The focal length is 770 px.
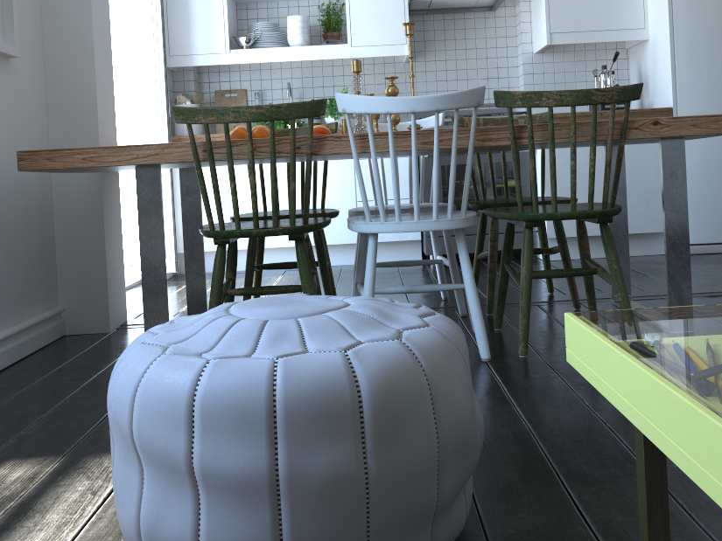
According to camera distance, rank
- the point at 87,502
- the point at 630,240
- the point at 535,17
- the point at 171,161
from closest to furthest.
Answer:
the point at 87,502, the point at 171,161, the point at 630,240, the point at 535,17

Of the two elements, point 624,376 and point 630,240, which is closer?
point 624,376

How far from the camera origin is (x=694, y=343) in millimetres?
6606

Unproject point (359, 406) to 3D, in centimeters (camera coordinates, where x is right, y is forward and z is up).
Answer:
(0, 106, -18)

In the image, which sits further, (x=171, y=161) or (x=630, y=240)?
(x=630, y=240)

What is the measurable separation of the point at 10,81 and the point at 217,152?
38.0 inches

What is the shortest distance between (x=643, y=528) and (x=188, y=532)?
1.92 feet

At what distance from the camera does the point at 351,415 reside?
1055 mm

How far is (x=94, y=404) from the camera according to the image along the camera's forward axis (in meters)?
2.18

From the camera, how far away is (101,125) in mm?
3105

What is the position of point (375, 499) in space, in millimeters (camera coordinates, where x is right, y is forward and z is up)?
(20, 1071, -303)

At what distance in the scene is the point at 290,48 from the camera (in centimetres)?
485

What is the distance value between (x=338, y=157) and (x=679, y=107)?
273 cm

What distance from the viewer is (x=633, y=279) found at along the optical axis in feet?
12.4

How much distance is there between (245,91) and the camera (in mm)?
5246

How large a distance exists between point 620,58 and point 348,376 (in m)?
4.66

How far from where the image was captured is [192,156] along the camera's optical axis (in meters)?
2.36

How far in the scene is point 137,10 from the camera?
1338 cm

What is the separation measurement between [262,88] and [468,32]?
1488mm

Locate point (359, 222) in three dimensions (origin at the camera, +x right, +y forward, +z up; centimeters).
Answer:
(-1, 241, 15)

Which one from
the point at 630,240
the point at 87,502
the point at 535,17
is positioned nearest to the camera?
the point at 87,502

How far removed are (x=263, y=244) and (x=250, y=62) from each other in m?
1.95

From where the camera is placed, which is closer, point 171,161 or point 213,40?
point 171,161
